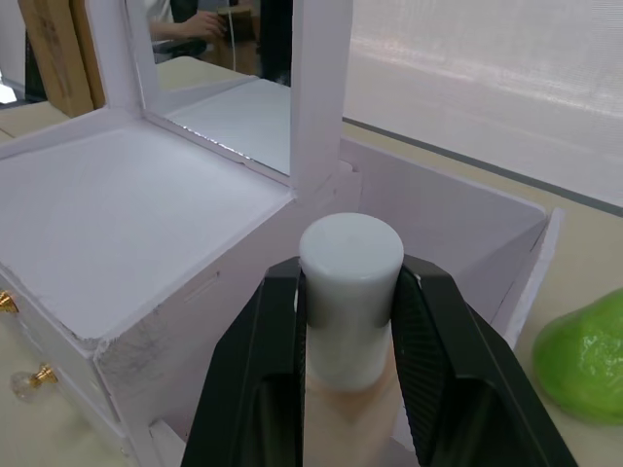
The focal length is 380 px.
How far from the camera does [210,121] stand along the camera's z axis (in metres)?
0.252

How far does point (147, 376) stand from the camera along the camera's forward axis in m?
0.142

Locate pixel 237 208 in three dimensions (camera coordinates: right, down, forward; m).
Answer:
(-0.038, -0.011, 0.193)

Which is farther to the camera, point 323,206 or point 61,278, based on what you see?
point 323,206

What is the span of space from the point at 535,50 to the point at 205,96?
1.629 ft

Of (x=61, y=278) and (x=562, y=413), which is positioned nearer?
(x=61, y=278)

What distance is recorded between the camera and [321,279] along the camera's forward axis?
3.22 inches

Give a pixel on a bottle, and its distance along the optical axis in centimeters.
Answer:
(350,292), 8.2 centimeters

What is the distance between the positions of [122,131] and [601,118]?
0.600 metres

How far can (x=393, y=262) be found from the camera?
8.3cm

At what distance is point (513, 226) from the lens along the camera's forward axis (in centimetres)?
19.9

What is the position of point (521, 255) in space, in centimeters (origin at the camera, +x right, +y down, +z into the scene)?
(10.8, 1.3, 19.6)

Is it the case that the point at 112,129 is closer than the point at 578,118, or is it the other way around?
the point at 112,129

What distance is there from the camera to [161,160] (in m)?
0.230

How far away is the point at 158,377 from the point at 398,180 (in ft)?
0.527

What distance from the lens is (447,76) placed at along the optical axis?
616mm

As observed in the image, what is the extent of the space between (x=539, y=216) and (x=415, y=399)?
15.5 centimetres

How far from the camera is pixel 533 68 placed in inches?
21.48
